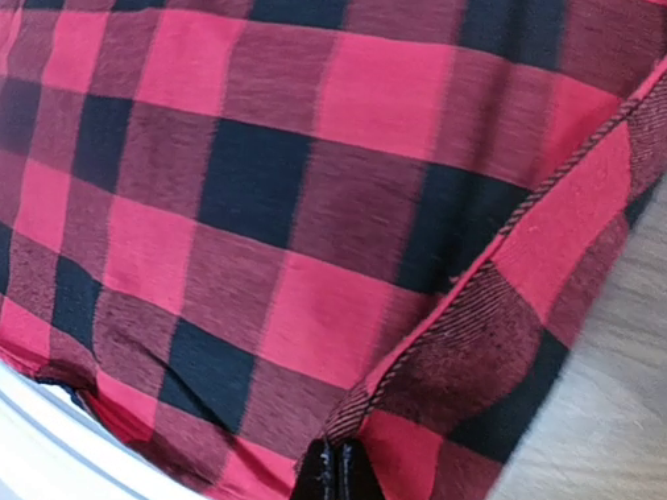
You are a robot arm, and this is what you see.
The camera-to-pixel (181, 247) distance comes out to 169 millimetres.
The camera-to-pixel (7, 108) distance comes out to 197 millimetres.
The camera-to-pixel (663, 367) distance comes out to 126 millimetres.
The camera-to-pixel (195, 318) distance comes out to 171 millimetres.
